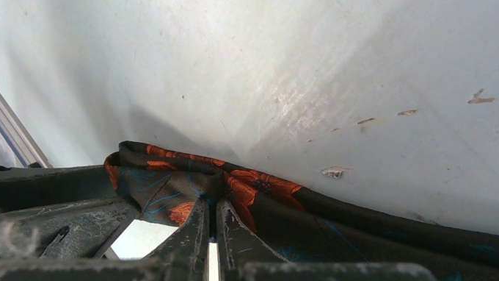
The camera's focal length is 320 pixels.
1. I'm aiming for the fabric at (315, 228): left or right from here?
right
